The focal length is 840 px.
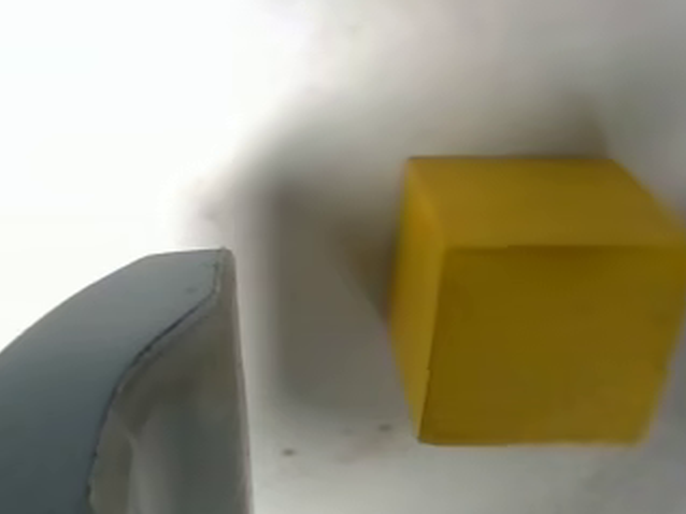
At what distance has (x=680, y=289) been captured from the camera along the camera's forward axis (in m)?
0.142

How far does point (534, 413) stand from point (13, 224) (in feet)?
0.353

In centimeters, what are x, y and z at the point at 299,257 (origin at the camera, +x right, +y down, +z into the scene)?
(-0.9, 0.0, 17.7)

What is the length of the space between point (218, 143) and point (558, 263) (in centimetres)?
6.7

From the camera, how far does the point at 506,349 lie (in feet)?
0.472

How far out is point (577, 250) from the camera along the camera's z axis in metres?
0.137

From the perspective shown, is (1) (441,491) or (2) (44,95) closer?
(2) (44,95)

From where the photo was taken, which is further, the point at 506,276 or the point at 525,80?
the point at 525,80

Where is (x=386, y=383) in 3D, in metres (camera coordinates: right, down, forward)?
(0.010, 0.029, 0.194)

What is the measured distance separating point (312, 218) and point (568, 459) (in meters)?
0.091

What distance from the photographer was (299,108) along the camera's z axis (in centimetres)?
16.2

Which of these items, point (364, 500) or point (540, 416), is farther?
point (364, 500)

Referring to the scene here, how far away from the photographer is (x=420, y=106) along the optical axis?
0.540ft

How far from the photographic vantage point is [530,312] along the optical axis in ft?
0.463

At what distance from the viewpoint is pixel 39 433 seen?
0.268 feet

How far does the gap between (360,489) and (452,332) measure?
0.269 feet

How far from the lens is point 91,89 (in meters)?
0.156
